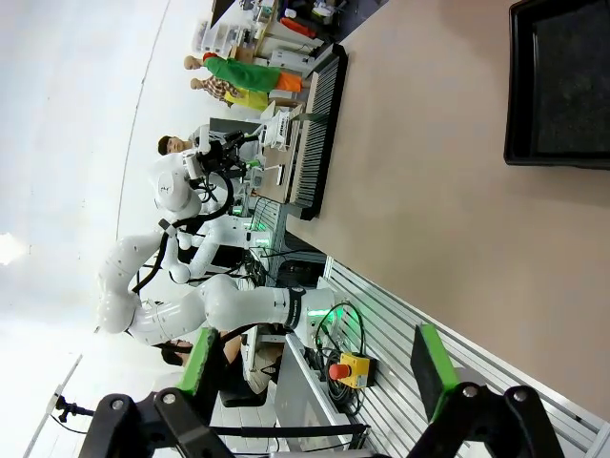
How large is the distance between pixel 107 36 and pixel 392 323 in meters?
5.697

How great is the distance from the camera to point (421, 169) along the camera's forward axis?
1.570 feet

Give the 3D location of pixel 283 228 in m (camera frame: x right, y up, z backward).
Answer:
(-0.141, 0.052, -2.117)

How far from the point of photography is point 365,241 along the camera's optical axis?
62.4 centimetres

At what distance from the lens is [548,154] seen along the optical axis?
10.04 inches

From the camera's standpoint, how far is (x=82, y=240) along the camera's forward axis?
464.5 cm

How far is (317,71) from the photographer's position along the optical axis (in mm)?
971

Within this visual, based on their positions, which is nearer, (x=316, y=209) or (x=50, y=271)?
(x=316, y=209)

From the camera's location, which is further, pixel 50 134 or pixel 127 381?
pixel 50 134

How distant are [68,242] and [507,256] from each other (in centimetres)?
584.8

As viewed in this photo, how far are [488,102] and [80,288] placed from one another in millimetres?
6011

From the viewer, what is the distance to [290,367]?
1200 mm

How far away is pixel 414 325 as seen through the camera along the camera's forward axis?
2.227 feet

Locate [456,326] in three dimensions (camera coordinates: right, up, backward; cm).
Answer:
(17.6, -10.5, -36.7)

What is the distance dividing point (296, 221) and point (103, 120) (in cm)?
482.5

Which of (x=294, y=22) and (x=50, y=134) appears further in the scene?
(x=50, y=134)

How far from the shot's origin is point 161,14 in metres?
4.231

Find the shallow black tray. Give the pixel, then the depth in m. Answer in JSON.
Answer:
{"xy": [561, 87], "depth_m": 0.234}
